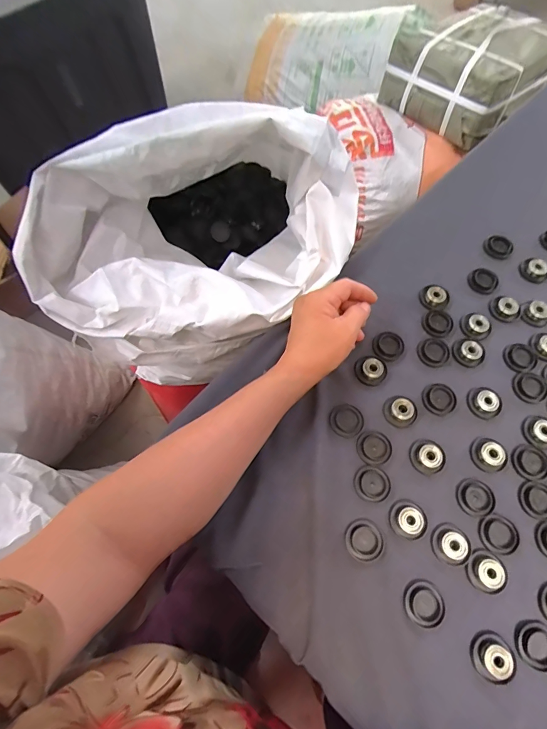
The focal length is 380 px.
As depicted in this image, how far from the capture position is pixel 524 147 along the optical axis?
0.547 m

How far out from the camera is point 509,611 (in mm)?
314

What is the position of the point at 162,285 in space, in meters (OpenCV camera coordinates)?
(-0.129, -0.092, 0.441)

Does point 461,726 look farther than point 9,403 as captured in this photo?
No

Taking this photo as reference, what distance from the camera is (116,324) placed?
0.463m

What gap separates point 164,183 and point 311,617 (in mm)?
500

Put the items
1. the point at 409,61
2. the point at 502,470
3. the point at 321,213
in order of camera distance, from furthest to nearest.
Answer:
the point at 409,61, the point at 321,213, the point at 502,470

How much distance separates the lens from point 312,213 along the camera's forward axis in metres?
0.430

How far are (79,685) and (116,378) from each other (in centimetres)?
68.6

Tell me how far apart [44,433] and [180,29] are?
123.4 cm

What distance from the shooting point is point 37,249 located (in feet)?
1.449

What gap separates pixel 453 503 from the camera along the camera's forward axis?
350 mm

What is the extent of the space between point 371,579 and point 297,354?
0.207 metres

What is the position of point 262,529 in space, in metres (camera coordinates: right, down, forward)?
(-0.010, 0.147, 0.335)

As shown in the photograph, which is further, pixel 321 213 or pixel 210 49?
pixel 210 49

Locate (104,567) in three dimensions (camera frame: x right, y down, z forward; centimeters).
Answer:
(-12.0, 14.5, 26.8)

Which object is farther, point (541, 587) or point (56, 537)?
point (541, 587)

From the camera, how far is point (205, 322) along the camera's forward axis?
1.395 ft

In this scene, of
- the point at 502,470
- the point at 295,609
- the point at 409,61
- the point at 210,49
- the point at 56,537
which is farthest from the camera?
the point at 210,49

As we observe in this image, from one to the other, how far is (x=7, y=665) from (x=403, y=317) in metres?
0.426

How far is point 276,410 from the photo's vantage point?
1.141 feet

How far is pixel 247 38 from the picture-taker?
4.864 feet

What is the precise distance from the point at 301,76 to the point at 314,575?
1.230 meters
